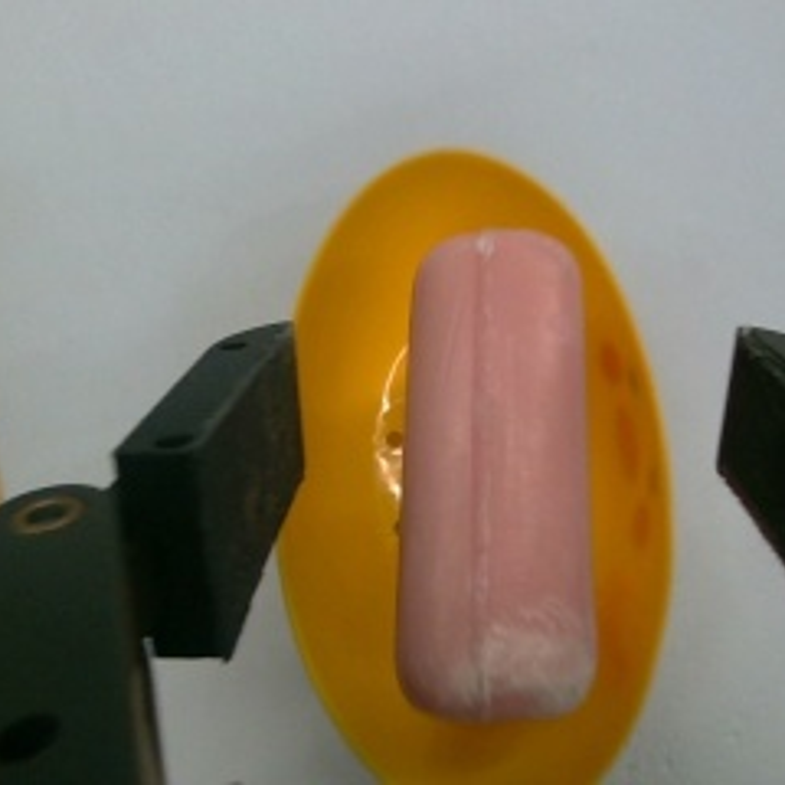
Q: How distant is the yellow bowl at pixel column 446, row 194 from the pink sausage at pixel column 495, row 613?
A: Approx. 94 millimeters
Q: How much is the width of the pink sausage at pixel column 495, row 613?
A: Approx. 28 millimeters
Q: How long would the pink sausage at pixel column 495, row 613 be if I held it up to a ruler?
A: Approx. 74 millimeters
